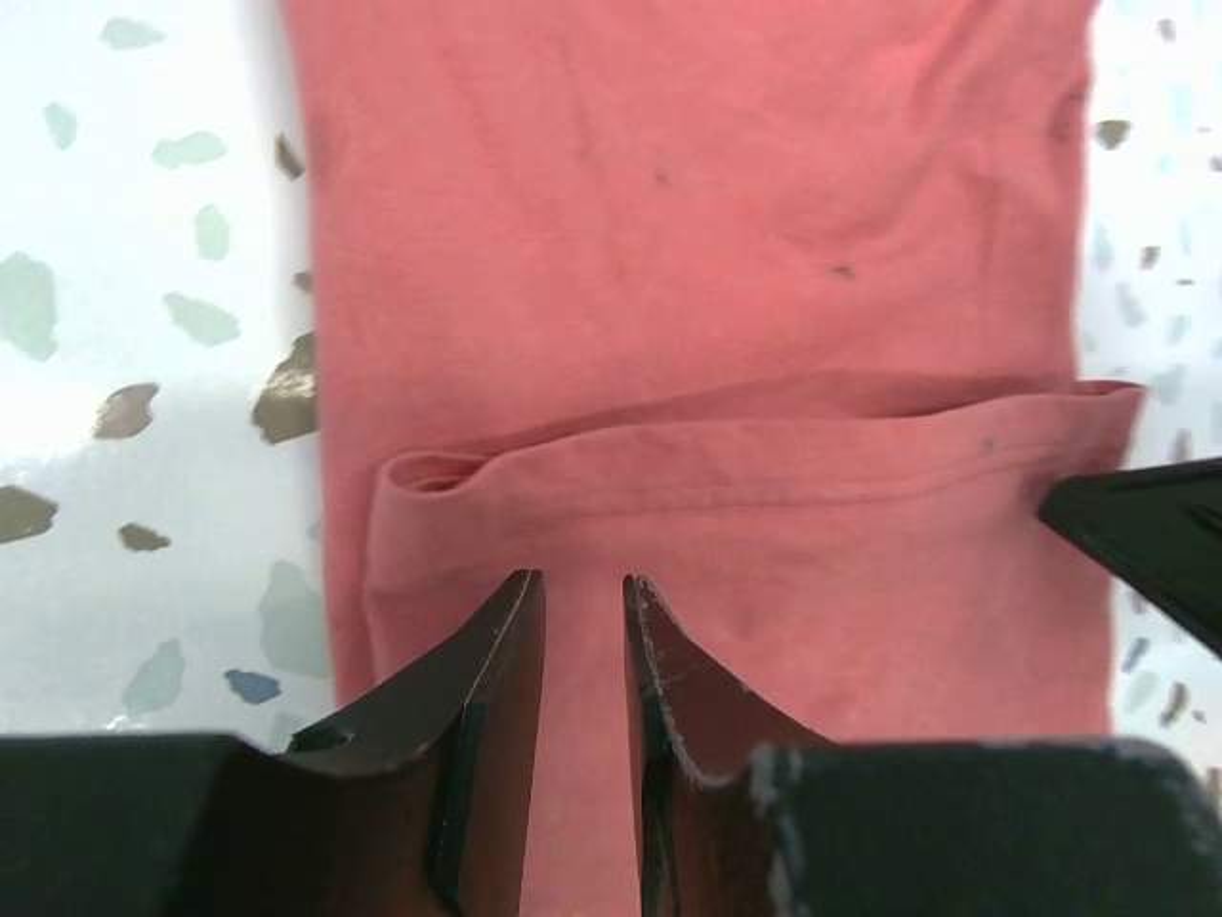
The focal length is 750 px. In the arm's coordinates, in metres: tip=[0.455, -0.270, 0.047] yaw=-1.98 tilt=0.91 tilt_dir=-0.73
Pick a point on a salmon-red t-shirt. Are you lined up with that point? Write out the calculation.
Salmon-red t-shirt: pixel (694, 285)
Spot straight below the gripper: (557, 576)
Error right in the picture: about 0.037 m
Error up in the picture: about 0.068 m
Picture right, in the arm's axes = (cos(yaw), sin(yaw)) = (cos(-1.98), sin(-1.98)) = (-0.398, -0.917)
Picture up, in the arm's axes = (-sin(yaw), cos(yaw)) = (0.917, -0.398)
Move = error right * picture right + error up * picture up = 0.037 * (-0.398, -0.917) + 0.068 * (0.917, -0.398) = (0.048, -0.061) m
Target = tip + move = (0.455, -0.270) + (0.048, -0.061) = (0.503, -0.331) m
Distance to move = sqrt(0.048^2 + (-0.061)^2) = 0.078 m
Lined up (within 0.02 m)? 0.078 >= 0.02, so no
